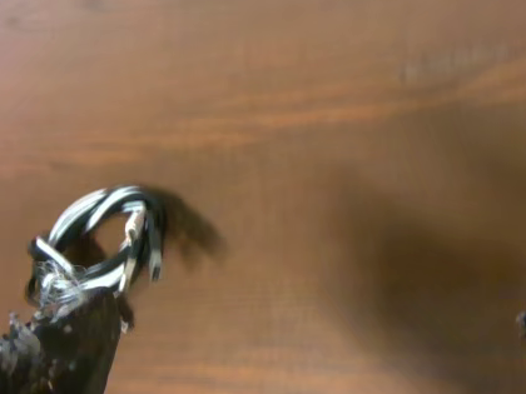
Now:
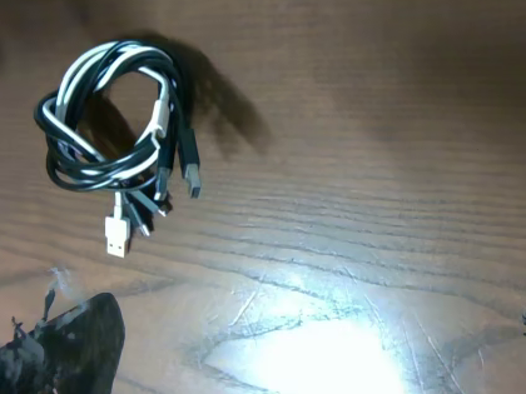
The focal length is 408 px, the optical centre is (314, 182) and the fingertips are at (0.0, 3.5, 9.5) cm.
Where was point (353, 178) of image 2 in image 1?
[300, 275]
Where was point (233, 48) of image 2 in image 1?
[204, 191]
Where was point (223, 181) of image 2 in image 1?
[187, 294]
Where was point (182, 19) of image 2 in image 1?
[165, 175]
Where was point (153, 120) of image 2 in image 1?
[128, 224]
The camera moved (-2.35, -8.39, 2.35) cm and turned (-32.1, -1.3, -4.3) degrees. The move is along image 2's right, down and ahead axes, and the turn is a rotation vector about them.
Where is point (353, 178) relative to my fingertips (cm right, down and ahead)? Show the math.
Same point in image 1: (300, 275)
Lens distortion: small
With the camera's turn undone = (300, 275) rotated by (32.1, 1.3, 4.3) degrees = (311, 39)
Parallax in y = 39 − 178 = -139 px
Pixels from centre = 39 − 182 = -143 px
Depth = (focal length × move down − pixels from centre × move ahead) ÷ parallax = (408 × (-8.39) − (-143) × 2.35) ÷ (-139) = (-3423.12 − (-336.05)) ÷ (-139) = -3087.07 ÷ (-139) = 22.2 cm
Right of the camera = (x − centre x) × depth ÷ focal length = (353 − 314) × 22.2 ÷ 408 = 2.1 cm
Down from the camera = (y − centre y) × depth ÷ focal length = (178 − 182) × 22.2 ÷ 408 = -0.2 cm
Offset = (right, down, depth) − fingertips = (2.1, -0.2, 22.2) − (0.0, 3.5, 9.5) = (2.1, -3.7, 12.7) cm
Between the fingers? no
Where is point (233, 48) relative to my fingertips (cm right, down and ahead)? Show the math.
Same point in image 1: (204, 191)
Lens distortion: small
With the camera's turn undone = (204, 191) rotated by (32.1, 1.3, 4.3) degrees = (206, -71)
Parallax in y = -71 − 48 = -119 px
Pixels from centre = -71 − 182 = -253 px
Depth = (focal length × move down − pixels from centre × move ahead) ÷ parallax = (408 × (-8.39) − (-253) × 2.35) ÷ (-119) = (-3423.12 − (-594.55)) ÷ (-119) = -2828.57 ÷ (-119) = 23.8 cm
Right of the camera = (x − centre x) × depth ÷ focal length = (233 − 314) × 23.8 ÷ 408 = -4.7 cm
Down from the camera = (y − centre y) × depth ÷ focal length = (48 − 182) × 23.8 ÷ 408 = -7.8 cm
Offset = (right, down, depth) − fingertips = (-4.7, -7.8, 23.8) − (0.0, 3.5, 9.5) = (-4.7, -11.3, 14.3) cm
Between the fingers? no
